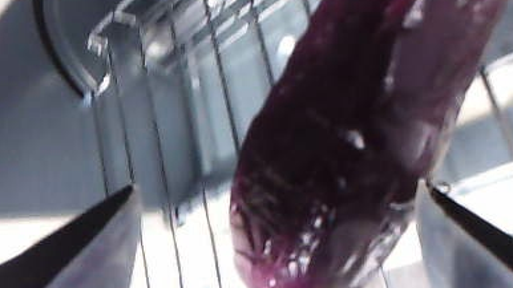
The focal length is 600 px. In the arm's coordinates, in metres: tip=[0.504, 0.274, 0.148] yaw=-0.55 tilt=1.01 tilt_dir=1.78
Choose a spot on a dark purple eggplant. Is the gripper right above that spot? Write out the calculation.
Dark purple eggplant: at (406, 33)
Going straight down, the gripper lands at: (283, 199)
Gap right in the picture ~ 0.028 m
Gap up in the picture ~ 0.035 m
Picture right, in the arm's axes = (cos(yaw), sin(yaw)) = (cos(-0.55), sin(-0.55)) = (0.853, -0.523)
Picture up, in the arm's axes = (-sin(yaw), cos(yaw)) = (0.523, 0.853)
Move = gap right * picture right + gap up * picture up = 0.028 * (0.853, -0.523) + 0.035 * (0.523, 0.853) = (0.042, 0.015) m
New position = tip + move = (0.504, 0.274) + (0.042, 0.015) = (0.546, 0.289) m
Distance to move = sqrt(0.042**2 + 0.015**2) = 0.045 m
Lined up (within 0.02 m)? 0.045 >= 0.02, so no
